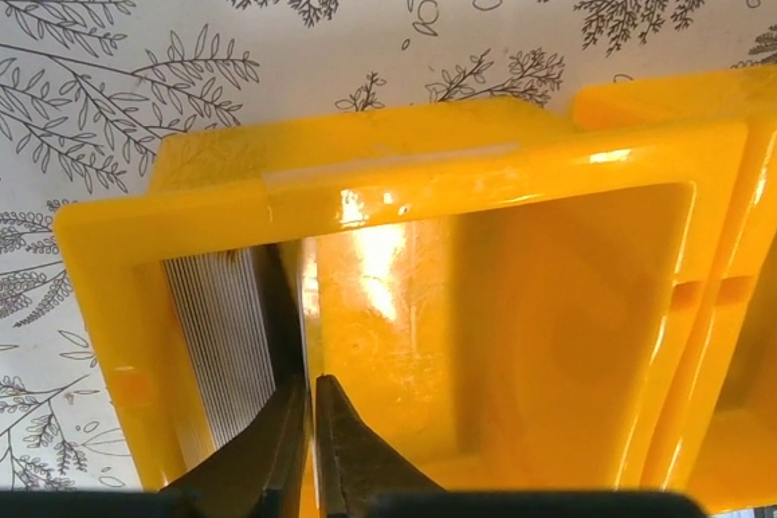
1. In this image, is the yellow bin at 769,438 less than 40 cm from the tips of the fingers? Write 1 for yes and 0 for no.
1
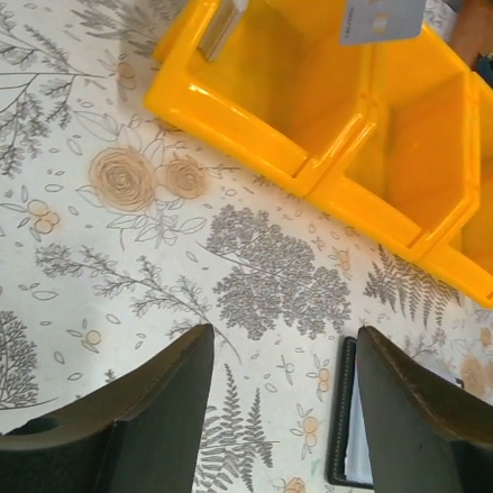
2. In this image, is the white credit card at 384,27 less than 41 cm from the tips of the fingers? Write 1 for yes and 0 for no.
1
